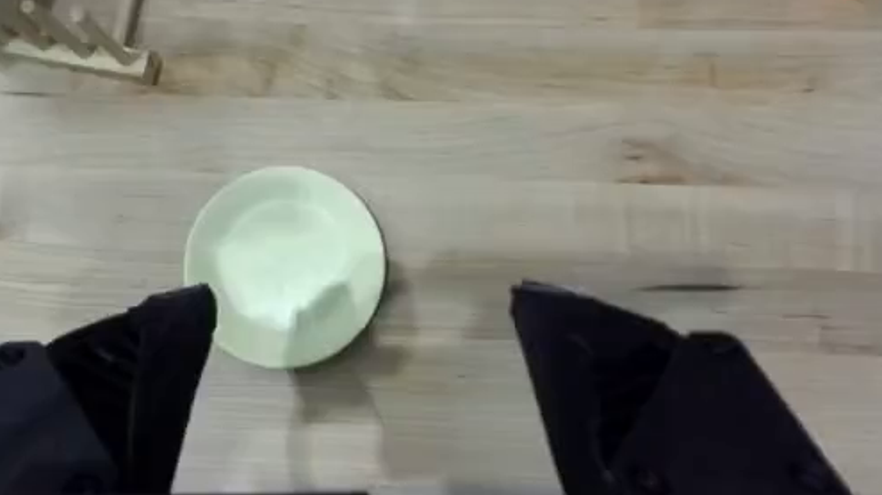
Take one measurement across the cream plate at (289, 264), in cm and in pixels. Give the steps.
Actual span ≈ 11.6 cm
Edges: (242, 175), (332, 356)
Apparent span = √((332 − 242)² + (356 − 175)²) = 202 px
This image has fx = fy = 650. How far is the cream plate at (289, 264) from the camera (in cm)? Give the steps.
Depth = focal length × actual span / apparent span = 650 × 11.6 / 202 = 37.3 cm
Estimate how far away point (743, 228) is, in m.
0.363
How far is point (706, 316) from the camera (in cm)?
36.0
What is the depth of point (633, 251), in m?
0.366
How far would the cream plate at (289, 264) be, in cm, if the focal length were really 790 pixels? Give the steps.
Depth = focal length × actual span / apparent span = 790 × 11.6 / 202 = 45.4 cm
